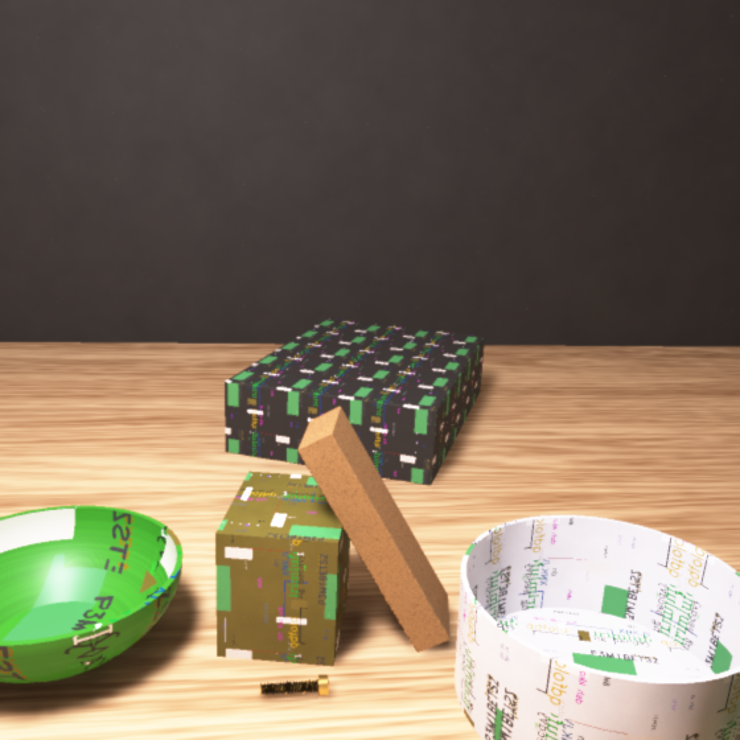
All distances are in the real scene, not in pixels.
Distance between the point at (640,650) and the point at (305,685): 17.5 cm
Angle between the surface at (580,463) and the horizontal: 0°
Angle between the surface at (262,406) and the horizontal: 90°
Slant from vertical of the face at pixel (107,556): 40°
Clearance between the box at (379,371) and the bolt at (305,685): 24.0 cm
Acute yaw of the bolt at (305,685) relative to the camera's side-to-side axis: 9°
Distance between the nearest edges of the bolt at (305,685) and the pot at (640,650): 6.1 cm
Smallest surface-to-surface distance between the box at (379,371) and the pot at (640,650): 16.8 cm
